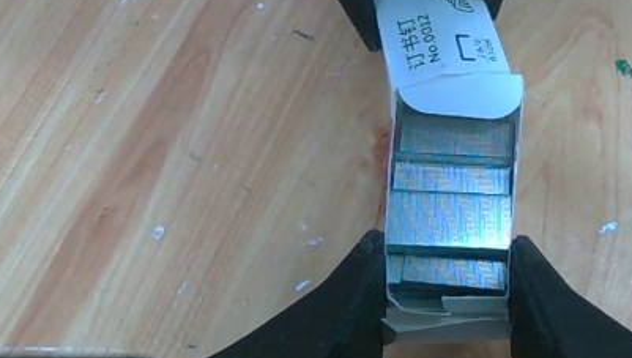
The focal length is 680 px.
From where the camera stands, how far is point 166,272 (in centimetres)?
17.7

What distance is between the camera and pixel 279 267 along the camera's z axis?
170 millimetres

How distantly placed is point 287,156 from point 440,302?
0.062m

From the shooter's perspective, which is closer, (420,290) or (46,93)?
(420,290)

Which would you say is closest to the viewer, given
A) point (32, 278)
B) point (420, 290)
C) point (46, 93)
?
point (420, 290)

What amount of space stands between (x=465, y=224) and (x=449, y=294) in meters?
0.015

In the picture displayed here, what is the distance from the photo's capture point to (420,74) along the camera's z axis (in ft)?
0.483

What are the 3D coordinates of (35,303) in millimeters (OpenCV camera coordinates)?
(-67, 30, 183)

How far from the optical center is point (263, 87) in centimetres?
19.0

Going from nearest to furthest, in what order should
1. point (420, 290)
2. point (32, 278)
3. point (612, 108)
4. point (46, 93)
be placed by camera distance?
1. point (420, 290)
2. point (612, 108)
3. point (32, 278)
4. point (46, 93)

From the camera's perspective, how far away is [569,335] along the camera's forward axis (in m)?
0.084

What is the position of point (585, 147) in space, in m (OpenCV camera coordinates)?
(0.067, -0.008, 0.161)

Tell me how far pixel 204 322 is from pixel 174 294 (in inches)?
0.42

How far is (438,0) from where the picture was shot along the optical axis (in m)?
0.153

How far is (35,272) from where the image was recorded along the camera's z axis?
0.186m

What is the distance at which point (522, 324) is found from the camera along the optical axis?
0.103 metres

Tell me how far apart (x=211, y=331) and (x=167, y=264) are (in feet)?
0.069

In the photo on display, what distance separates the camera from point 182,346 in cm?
16.9

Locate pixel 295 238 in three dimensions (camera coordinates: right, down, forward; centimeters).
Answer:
(-0.4, 1.5, 17.2)

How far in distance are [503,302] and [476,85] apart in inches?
1.82

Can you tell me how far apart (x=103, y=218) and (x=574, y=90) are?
125mm

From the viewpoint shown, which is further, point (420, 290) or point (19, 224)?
point (19, 224)

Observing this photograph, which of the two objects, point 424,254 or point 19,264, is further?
point 19,264
